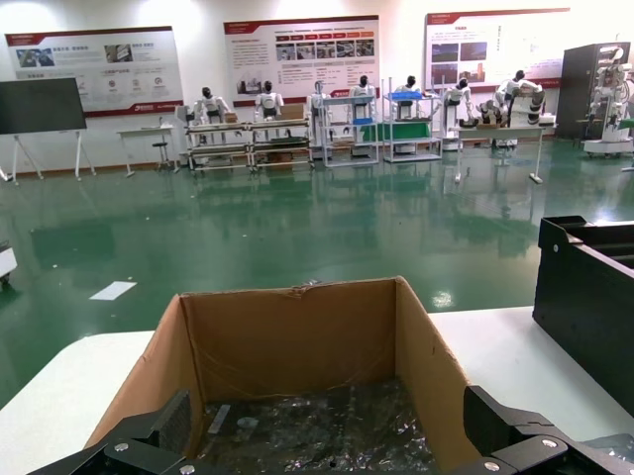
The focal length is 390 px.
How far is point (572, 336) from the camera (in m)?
0.51
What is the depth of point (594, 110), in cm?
602.2
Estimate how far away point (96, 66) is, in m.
6.52
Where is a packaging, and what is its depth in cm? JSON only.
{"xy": [248, 345], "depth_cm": 42.9}
